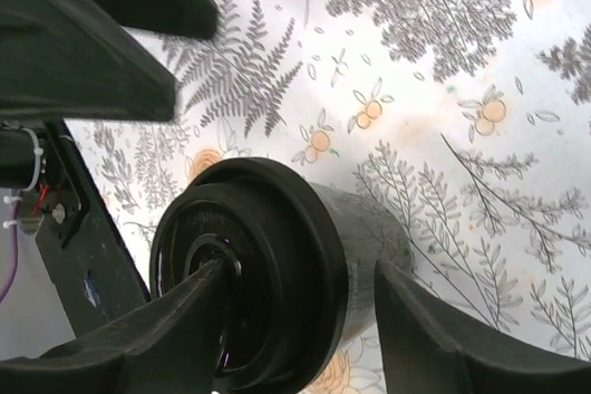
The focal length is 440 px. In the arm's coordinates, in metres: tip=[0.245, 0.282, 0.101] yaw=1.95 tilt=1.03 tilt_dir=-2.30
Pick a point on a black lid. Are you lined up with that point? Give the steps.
Black lid: at (251, 214)
Where the gripper would land if it went straight down: (300, 271)
Error right in the picture ~ -0.005 m
Error up in the picture ~ 0.018 m
Picture right, in the arm's axes = (cos(yaw), sin(yaw)) = (cos(1.95), sin(1.95)) = (-0.370, 0.929)
Picture up, in the arm's axes = (-sin(yaw), cos(yaw)) = (-0.929, -0.370)
Move = error right * picture right + error up * picture up = -0.005 * (-0.370, 0.929) + 0.018 * (-0.929, -0.370) = (-0.015, -0.011) m
Target = tip + move = (0.245, 0.282) + (-0.015, -0.011) = (0.230, 0.271) m
Distance to move = sqrt((-0.015)**2 + (-0.011)**2) = 0.019 m
Lined up (within 0.02 m)? 0.019 < 0.02, so yes
